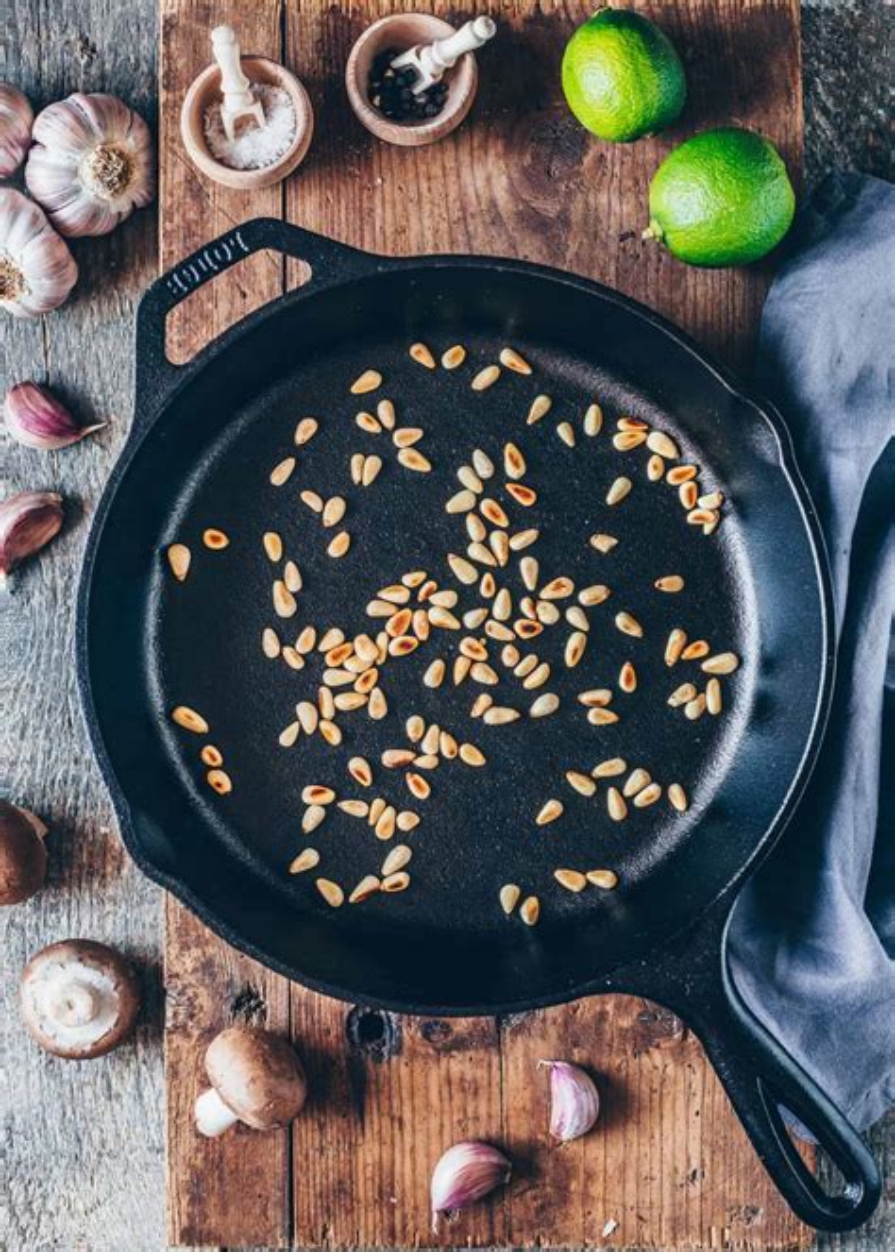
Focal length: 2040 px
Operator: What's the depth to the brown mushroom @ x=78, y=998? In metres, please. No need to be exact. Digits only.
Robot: 0.78
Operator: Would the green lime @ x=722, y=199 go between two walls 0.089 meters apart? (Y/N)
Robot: Y
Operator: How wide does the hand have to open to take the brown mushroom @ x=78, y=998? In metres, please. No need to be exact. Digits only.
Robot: 0.05
